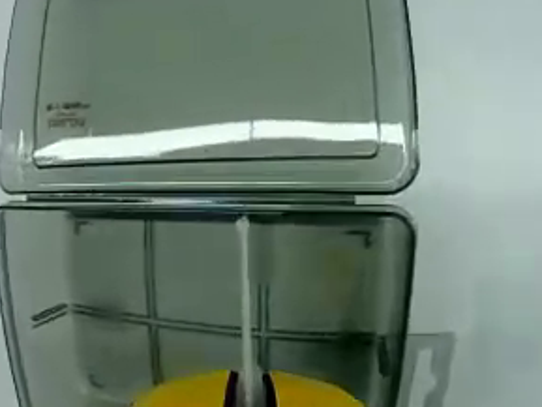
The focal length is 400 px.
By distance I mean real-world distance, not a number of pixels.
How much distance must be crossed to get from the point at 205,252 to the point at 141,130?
0.059 m

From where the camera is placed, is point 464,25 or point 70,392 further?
point 70,392

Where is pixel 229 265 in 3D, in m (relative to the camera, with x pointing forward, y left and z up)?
(0.167, 0.017, -0.027)

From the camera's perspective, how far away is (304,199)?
0.123 metres

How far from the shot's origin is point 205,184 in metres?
0.134

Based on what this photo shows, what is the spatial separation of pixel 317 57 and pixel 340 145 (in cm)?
3.5

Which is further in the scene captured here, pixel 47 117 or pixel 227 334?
pixel 227 334

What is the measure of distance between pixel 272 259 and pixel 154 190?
0.189 ft

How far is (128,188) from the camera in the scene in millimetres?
139

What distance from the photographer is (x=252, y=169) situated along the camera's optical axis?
13.4 cm

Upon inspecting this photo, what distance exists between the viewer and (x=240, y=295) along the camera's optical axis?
167mm

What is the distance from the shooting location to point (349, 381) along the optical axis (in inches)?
6.31

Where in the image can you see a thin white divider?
[246,304]

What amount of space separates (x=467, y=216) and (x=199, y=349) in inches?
5.18

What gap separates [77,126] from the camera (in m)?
0.146

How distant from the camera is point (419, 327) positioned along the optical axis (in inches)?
6.11

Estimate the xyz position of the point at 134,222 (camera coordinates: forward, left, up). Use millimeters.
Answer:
(174, 62, -9)

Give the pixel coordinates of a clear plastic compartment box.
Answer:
[205,319]
